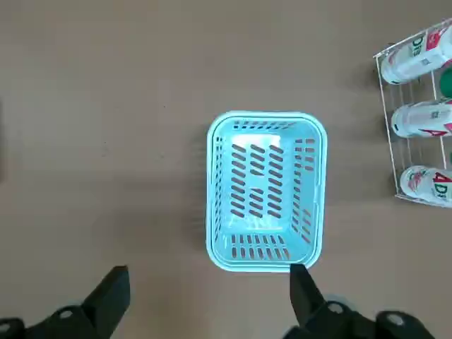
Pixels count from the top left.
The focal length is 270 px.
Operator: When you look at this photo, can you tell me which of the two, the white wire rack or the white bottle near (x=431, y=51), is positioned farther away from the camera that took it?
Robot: the white wire rack
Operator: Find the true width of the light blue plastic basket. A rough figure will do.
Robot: about 20cm
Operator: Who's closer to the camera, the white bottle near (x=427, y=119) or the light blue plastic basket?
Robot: the white bottle
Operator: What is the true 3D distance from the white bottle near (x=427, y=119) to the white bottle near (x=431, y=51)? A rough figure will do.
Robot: about 11cm
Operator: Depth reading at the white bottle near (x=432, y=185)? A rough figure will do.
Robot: about 48cm
